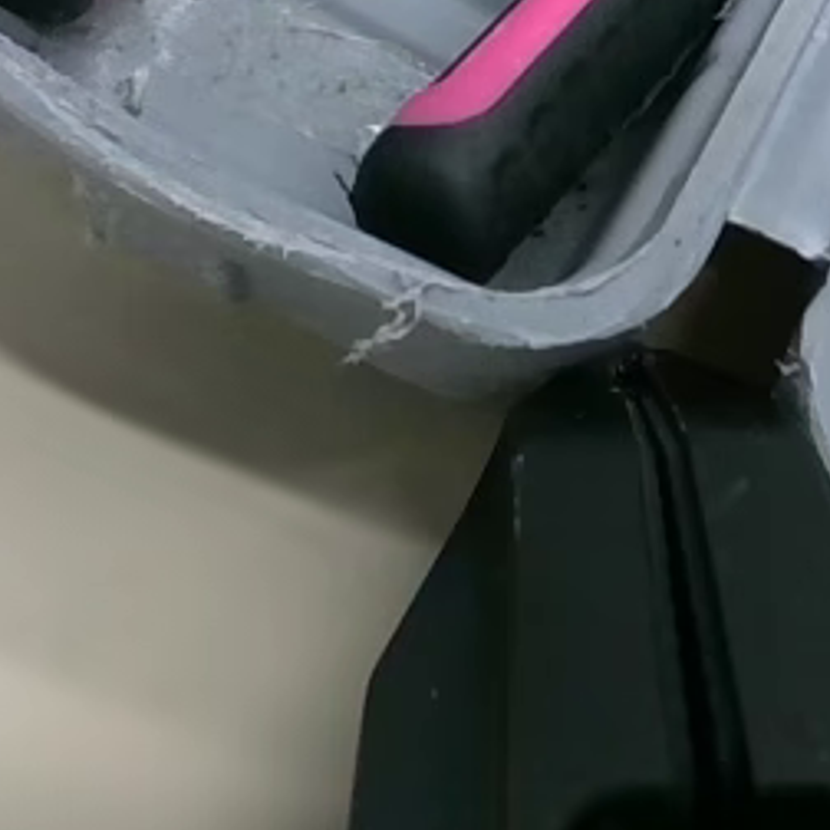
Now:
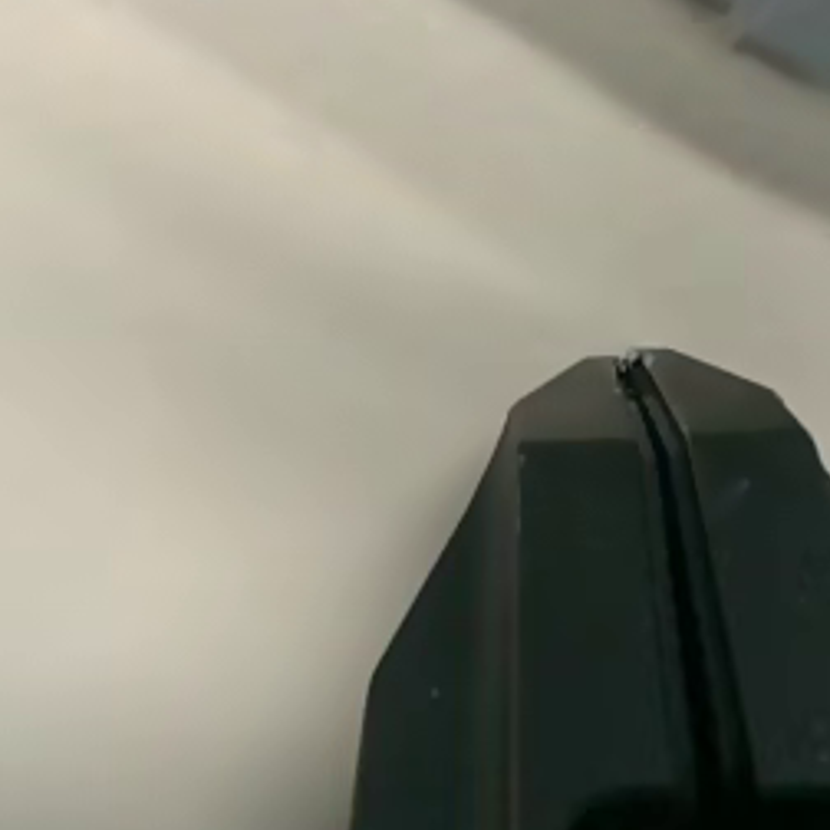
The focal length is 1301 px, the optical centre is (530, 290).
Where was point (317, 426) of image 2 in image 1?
out of view
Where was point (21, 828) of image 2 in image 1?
out of view
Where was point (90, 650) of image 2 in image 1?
out of view
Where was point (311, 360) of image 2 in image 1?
out of view
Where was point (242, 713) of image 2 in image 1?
out of view
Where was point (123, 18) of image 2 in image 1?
out of view
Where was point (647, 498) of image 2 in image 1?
on the gripper
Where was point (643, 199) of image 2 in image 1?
out of view
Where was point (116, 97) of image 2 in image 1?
out of view
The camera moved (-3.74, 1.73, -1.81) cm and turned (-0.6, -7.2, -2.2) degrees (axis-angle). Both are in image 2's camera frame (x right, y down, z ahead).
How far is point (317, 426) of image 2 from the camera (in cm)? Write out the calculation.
In image 1: out of view, so can't triangulate
Estimated depth ≈ 9.7 cm
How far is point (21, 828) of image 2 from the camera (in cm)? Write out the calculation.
In image 1: out of view, so can't triangulate
Estimated depth ≈ 8.4 cm
